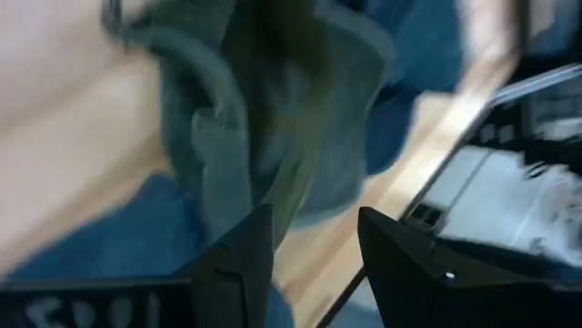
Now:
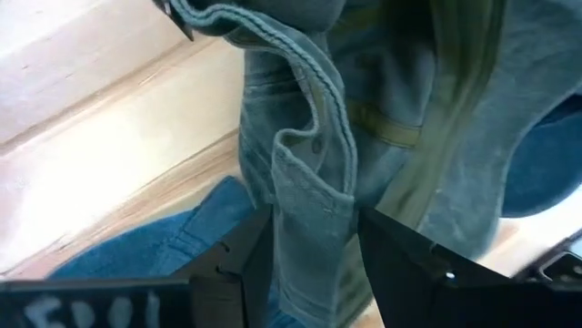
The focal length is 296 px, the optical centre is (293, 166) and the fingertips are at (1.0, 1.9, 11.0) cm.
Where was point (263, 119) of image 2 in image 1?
[179, 116]
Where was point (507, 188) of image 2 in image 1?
[367, 152]
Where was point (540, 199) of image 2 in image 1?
[383, 162]
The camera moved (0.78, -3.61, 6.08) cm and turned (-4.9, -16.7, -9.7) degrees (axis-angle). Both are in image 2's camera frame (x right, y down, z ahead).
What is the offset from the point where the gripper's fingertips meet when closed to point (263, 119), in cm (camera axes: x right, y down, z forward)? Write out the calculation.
In image 1: (179, 116)
Lens distortion: small
With the camera's turn undone = (179, 116) rotated by (4.9, 16.7, 9.7) degrees = (280, 83)
Shift in y = 83 - 119 = -36 px
Pixels from centre = 83 - 166 = -83 px
Depth = (focal length × move down - pixels from centre × move ahead) / shift = (296 × (-3.61) - (-83) × 6.08) / (-36) = (-1068.56 - (-504.64)) / (-36) = -563.92 / (-36) = 15.7 cm
Right of the camera = (x - centre x) × depth / focal length = (263 - 293) × 15.7 / 296 = -1.6 cm
Down from the camera = (y - centre y) × depth / focal length = (119 - 166) × 15.7 / 296 = -2.5 cm
From the fingertips = (right, down, depth) - fingertips = (-1.6, -2.5, 15.7) - (1.0, 1.9, 11.0) = (-2.6, -4.4, 4.7) cm
Would the fingertips close on that exact spot? no
